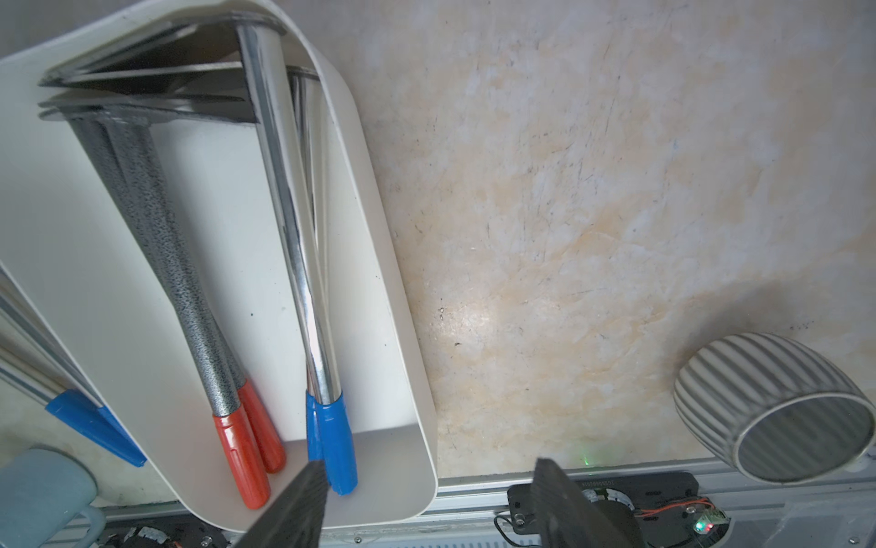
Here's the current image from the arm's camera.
Query: Quick one: lateral offset from the jaws to the striped cup at pixel (768,408) in cm? No need to be exact. Reply in plain English.
Result: Approximately 22 centimeters to the right.
Query: find the forward offset of the striped cup at pixel (768,408) from the fingertips along the gripper's axis
I need it in cm. No need to be exact. Reply in plain English.
Result: The striped cup at pixel (768,408): 9 centimeters.
